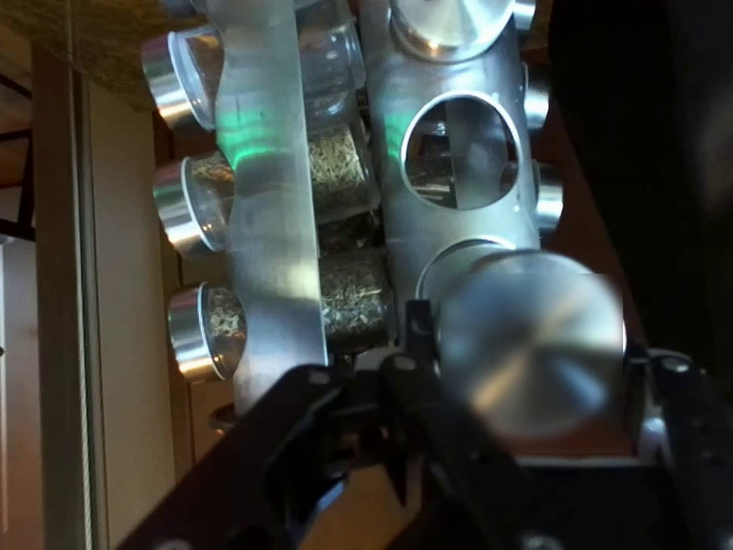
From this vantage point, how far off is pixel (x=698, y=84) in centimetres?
24.1 cm.

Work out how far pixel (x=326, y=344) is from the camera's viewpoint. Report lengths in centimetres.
18.7 cm.

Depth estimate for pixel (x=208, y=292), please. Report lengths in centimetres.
19.3 cm.

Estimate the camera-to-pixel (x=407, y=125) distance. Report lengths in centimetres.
19.6 cm.

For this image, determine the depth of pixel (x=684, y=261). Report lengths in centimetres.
32.3 cm.

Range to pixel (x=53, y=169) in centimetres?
74.5 cm.

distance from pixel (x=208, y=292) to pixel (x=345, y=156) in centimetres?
6.8 cm.

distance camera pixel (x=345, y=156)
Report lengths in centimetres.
20.3 cm.

